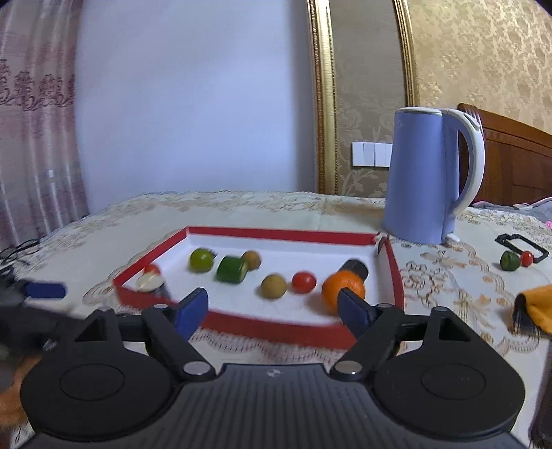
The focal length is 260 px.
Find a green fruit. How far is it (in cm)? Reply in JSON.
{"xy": [202, 259], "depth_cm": 33.2}
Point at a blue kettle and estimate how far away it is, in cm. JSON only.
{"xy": [424, 203], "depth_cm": 37.3}
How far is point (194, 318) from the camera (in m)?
0.11
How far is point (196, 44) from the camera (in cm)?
86.4
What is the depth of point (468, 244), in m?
0.37
